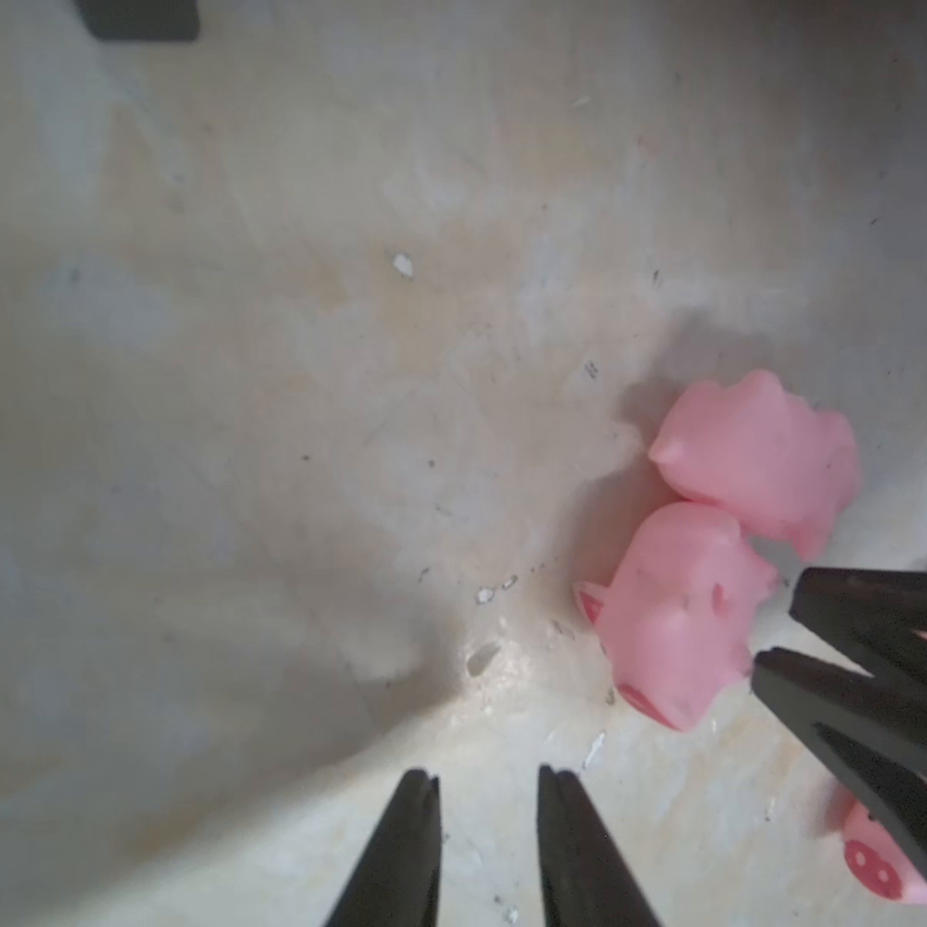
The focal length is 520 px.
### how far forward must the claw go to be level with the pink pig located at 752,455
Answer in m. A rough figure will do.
0.03 m

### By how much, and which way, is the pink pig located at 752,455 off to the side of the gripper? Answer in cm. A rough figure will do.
6 cm to the right

